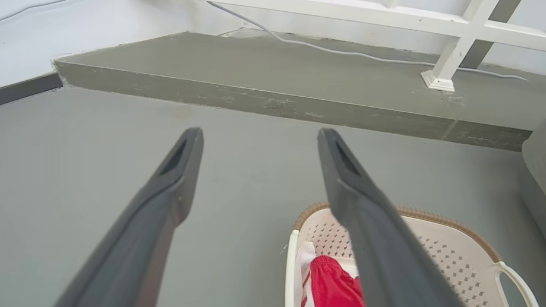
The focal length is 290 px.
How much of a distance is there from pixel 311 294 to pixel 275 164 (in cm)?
30.1

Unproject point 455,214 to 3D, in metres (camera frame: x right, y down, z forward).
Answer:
(0.373, 0.122, 0.632)

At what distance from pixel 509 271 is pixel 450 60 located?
0.56m

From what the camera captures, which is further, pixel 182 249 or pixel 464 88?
pixel 464 88

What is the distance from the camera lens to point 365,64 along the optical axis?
2.803 feet

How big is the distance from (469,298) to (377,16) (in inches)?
22.80

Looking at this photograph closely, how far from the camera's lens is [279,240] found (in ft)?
1.78

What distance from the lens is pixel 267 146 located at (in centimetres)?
68.8

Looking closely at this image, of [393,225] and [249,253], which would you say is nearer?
[393,225]

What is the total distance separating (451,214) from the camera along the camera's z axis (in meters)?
0.63

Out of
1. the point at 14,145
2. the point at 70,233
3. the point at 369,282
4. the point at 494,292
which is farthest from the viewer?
the point at 14,145

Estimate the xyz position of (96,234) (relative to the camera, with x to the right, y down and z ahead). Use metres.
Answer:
(-0.309, 0.144, 0.501)

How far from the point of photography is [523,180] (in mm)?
626

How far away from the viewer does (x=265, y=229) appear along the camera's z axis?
1.815 feet

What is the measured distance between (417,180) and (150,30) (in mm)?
800

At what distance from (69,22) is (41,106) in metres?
0.23

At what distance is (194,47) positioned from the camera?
799 millimetres

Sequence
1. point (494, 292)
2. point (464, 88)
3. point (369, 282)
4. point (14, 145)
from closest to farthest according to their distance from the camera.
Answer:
point (369, 282) → point (494, 292) → point (14, 145) → point (464, 88)

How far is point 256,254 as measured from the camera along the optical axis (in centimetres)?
52.2

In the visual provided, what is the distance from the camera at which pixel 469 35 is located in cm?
70.5

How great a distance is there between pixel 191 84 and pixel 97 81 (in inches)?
10.25

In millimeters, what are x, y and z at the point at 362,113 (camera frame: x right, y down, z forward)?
(222, -100, 734)
